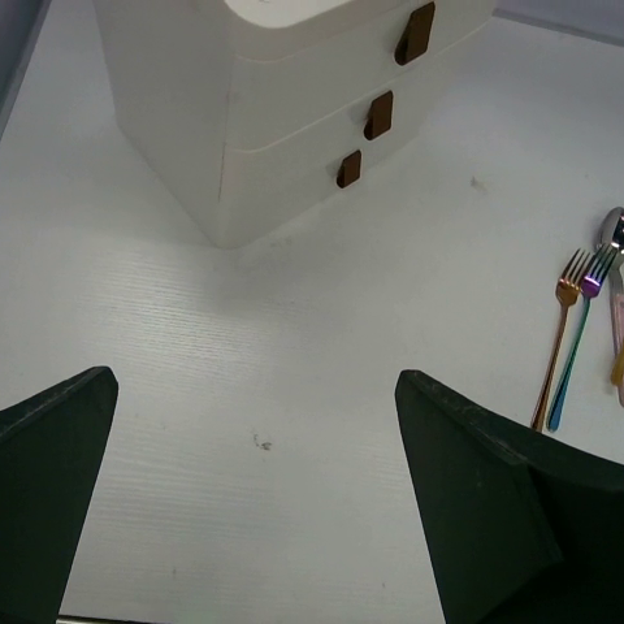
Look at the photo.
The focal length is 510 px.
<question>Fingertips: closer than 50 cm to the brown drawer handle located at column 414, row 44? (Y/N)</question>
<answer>Y.</answer>
